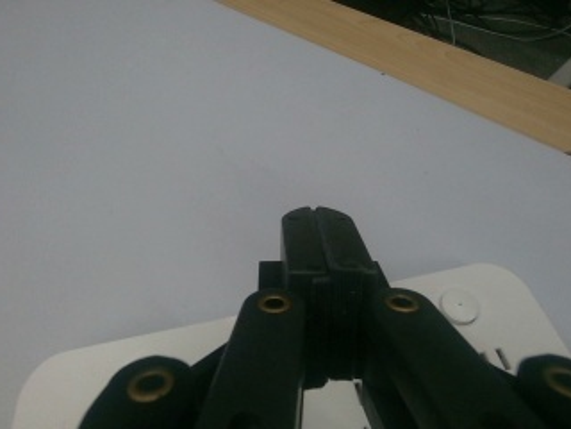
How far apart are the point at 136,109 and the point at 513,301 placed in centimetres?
26.0

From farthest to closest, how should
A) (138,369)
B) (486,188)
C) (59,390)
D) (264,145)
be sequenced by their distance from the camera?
(264,145)
(486,188)
(59,390)
(138,369)

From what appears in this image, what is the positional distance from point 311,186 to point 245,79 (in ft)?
0.387

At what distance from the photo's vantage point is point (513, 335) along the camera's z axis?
5.87 inches

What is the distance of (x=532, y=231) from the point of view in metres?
0.215

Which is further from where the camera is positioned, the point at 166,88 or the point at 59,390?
the point at 166,88

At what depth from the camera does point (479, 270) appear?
6.53 inches

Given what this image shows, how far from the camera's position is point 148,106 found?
0.283m

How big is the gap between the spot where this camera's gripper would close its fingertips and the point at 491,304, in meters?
0.093

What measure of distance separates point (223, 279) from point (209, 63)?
7.71 inches

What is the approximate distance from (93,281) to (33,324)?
0.034 metres

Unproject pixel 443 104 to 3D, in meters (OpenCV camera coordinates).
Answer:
(0.110, -0.077, 0.275)

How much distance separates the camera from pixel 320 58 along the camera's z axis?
0.312 m

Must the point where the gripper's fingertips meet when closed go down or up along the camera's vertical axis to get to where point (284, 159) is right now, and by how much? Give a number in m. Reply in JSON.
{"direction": "up", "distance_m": 0.041}

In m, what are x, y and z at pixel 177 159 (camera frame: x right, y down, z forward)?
(-0.070, -0.035, 0.250)

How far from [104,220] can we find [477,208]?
21.5 cm

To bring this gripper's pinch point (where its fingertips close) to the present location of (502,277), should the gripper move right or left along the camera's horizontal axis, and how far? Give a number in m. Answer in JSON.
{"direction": "right", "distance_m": 0.085}

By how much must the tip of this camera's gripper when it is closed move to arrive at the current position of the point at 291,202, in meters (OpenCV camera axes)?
(-0.001, -0.013, 0.116)

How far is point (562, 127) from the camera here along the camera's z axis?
0.933ft

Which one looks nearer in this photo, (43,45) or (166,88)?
(166,88)

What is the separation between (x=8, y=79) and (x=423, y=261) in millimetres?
346

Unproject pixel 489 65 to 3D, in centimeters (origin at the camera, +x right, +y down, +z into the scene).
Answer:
(17.1, -12.5, 33.0)

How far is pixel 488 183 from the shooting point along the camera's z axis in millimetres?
234

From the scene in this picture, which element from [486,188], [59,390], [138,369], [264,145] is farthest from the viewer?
[264,145]

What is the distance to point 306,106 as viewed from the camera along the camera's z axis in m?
0.278

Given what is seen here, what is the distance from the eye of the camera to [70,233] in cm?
21.8
